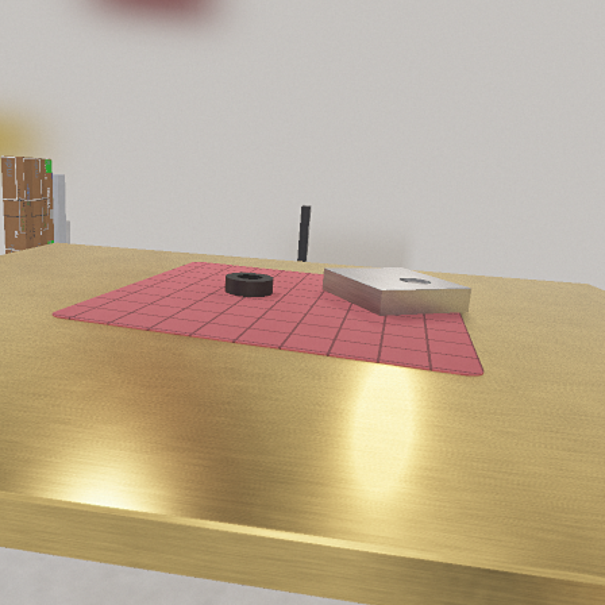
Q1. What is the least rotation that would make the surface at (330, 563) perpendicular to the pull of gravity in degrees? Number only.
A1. 90

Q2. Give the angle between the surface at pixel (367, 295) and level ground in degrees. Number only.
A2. 90

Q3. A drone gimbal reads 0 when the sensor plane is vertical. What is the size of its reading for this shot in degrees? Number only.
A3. 13

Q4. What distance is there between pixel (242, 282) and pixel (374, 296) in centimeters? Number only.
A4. 15.3

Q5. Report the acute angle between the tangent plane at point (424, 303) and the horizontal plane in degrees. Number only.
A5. 90

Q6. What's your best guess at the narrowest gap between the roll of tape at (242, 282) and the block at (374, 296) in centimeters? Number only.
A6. 7.5

